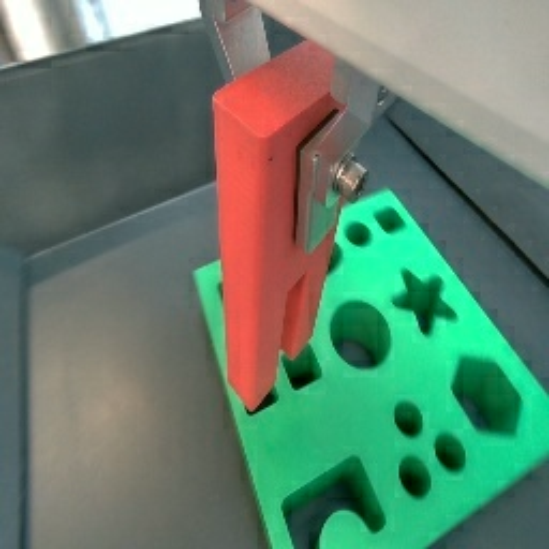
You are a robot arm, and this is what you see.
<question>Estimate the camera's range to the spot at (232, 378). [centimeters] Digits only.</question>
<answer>21</answer>
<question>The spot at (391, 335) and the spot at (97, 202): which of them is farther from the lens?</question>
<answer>spot at (97, 202)</answer>
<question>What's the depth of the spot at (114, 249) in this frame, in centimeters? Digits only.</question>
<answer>40</answer>
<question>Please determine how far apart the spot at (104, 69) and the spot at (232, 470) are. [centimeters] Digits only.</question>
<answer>33</answer>
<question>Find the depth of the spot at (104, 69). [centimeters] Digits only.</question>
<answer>35</answer>
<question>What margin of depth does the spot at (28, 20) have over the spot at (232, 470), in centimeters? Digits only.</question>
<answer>12</answer>
